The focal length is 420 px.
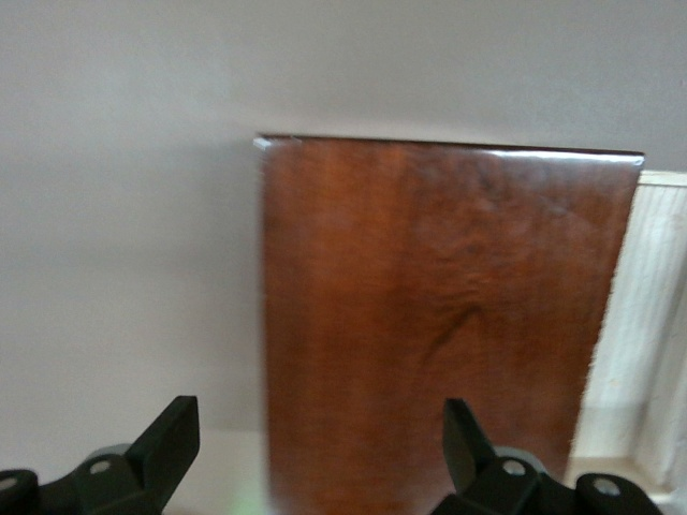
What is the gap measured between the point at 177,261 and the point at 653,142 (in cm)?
58.3

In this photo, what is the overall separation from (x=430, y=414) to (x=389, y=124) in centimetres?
31.1

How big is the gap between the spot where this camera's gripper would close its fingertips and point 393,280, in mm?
153

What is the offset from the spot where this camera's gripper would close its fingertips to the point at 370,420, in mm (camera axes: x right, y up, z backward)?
(30, -66, -172)

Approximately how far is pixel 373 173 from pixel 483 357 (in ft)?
0.540

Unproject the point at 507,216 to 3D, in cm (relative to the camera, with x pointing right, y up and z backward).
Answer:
(11.1, 3.2, -28.8)

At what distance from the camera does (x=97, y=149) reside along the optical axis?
1.577 ft

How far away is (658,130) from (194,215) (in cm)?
55.0

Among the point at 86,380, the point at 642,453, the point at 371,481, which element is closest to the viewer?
the point at 371,481

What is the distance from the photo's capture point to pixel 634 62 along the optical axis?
0.452 m

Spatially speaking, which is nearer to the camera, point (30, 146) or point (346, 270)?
point (346, 270)

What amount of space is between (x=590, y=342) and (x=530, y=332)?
0.049 meters

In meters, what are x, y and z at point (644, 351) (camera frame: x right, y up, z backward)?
(0.304, -0.091, -0.420)

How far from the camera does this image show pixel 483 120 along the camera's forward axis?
47.0cm

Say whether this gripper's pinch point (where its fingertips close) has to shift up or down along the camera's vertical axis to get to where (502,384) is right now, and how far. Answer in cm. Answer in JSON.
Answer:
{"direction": "down", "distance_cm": 3.4}

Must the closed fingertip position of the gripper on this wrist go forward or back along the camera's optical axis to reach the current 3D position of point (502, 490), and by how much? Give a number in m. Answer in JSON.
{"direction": "back", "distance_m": 0.068}

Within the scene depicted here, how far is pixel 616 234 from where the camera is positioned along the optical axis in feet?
0.957

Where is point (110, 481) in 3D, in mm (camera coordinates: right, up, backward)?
(-56, -52, -98)

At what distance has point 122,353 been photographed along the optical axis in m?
0.557

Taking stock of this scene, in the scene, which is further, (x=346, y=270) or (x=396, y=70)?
(x=396, y=70)

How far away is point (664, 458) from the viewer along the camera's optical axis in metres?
0.415

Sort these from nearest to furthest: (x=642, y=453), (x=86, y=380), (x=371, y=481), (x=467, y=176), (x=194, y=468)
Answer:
(x=467, y=176), (x=371, y=481), (x=642, y=453), (x=86, y=380), (x=194, y=468)

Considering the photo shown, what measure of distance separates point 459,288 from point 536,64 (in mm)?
306

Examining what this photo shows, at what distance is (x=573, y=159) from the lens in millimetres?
277

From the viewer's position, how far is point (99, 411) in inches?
22.96

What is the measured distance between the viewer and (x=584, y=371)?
323mm

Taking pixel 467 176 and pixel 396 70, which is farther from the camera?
pixel 396 70
